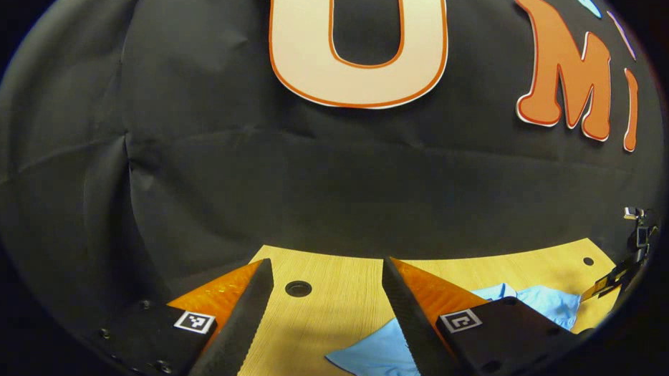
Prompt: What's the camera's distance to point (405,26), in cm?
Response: Point (405,26) sits about 24.4 cm away.

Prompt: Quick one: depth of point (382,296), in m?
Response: I'd estimate 0.396 m.

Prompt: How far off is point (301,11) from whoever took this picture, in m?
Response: Somewhere near 0.260 m.

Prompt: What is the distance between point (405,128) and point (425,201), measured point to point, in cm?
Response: It comes to 15.7 cm.

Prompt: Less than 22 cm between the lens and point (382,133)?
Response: No

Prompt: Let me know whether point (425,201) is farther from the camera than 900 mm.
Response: No

